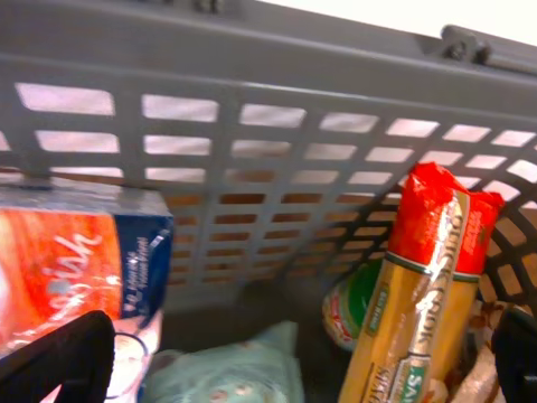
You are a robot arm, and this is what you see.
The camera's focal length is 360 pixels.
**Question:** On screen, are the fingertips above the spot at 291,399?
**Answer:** yes

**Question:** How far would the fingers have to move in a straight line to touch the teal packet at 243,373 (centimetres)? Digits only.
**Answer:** 18.1

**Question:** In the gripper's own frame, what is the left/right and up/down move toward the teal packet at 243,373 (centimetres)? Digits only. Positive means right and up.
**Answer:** (-5.0, -14.2)

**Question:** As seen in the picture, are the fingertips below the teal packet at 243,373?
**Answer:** no

